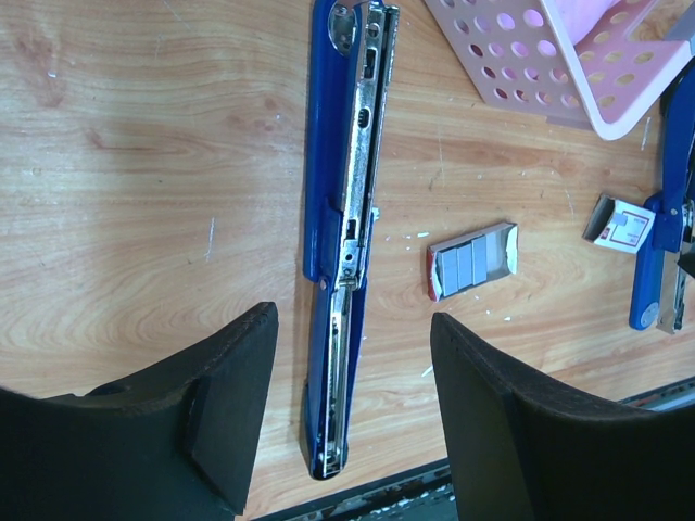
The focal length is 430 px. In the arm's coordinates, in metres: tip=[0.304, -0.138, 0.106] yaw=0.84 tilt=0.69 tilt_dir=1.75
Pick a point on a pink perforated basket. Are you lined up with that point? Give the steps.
Pink perforated basket: at (513, 46)
Where the gripper would land if lowered straight down: (273, 241)
Gap right in the picture ≈ 0.100 m
Gap up in the picture ≈ 0.099 m
Picture right, in the arm's axes = (cos(yaw), sin(yaw)) = (cos(0.84), sin(0.84)) = (0.667, 0.745)
Picture up, in the arm's axes = (-sin(yaw), cos(yaw)) = (-0.745, 0.667)
Move = gap right * picture right + gap up * picture up = 0.100 * (0.667, 0.745) + 0.099 * (-0.745, 0.667) = (-0.007, 0.141) m
Goal = tip + move = (0.304, -0.138) + (-0.007, 0.141) = (0.297, 0.003) m
Length of the move = sqrt((-0.007)^2 + 0.141^2) = 0.141 m
Lined up (within 0.02 m)? 0.141 >= 0.02, so no
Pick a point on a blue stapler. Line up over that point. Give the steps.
Blue stapler: at (353, 33)
Where the gripper would land if lowered straight down: (273, 241)
Gap right in the picture ≈ 0.034 m
Gap up in the picture ≈ 0.102 m
Picture right, in the arm's axes = (cos(yaw), sin(yaw)) = (cos(0.84), sin(0.84)) = (0.667, 0.745)
Picture up, in the arm's axes = (-sin(yaw), cos(yaw)) = (-0.745, 0.667)
Move = gap right * picture right + gap up * picture up = 0.034 * (0.667, 0.745) + 0.102 * (-0.745, 0.667) = (-0.053, 0.093) m
Goal = tip + move = (0.304, -0.138) + (-0.053, 0.093) = (0.251, -0.045) m
Length of the move = sqrt((-0.053)^2 + 0.093^2) = 0.107 m
Lined up before moving (within 0.02 m)? 0.107 >= 0.02, so no
